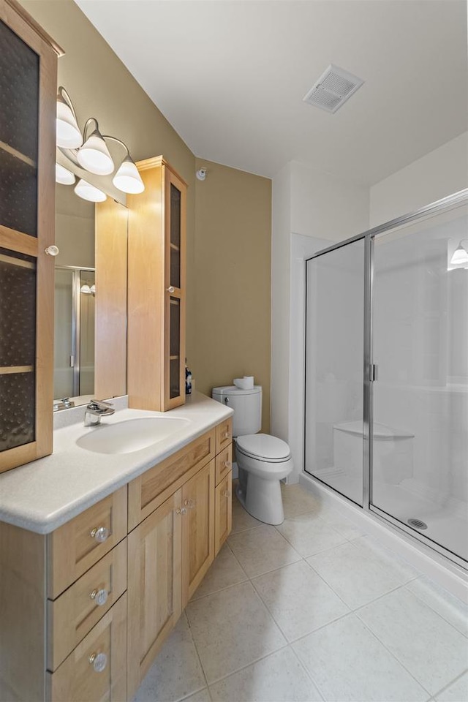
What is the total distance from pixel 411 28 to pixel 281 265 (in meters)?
1.48

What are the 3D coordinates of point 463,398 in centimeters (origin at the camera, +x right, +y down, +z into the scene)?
(132, 28, 175)

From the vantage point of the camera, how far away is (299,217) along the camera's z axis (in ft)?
8.23

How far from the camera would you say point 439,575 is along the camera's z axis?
149 cm

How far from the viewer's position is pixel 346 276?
2238mm

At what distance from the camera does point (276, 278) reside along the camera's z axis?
2.69 m

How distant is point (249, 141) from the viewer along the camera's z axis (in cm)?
225

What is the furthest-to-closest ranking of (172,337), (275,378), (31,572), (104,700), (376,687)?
(275,378)
(172,337)
(376,687)
(104,700)
(31,572)

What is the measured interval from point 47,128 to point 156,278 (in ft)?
2.53

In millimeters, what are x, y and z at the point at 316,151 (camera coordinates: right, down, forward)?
(640, -1536, 2350)

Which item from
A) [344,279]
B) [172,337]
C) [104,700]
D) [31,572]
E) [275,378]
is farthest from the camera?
[275,378]

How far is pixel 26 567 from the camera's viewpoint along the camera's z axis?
0.69 meters

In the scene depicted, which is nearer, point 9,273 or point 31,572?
point 31,572

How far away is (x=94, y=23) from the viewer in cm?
140

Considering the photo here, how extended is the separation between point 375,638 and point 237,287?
225cm

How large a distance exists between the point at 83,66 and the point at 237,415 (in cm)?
214

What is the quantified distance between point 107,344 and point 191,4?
1575 mm

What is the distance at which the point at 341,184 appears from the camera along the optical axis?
8.89 ft

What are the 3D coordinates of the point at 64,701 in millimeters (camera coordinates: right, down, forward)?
(-386, 800, 696)

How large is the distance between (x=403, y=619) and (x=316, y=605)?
0.36 meters

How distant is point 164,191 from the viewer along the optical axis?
63.9 inches

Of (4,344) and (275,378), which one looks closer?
(4,344)

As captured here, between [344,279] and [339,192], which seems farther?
[339,192]
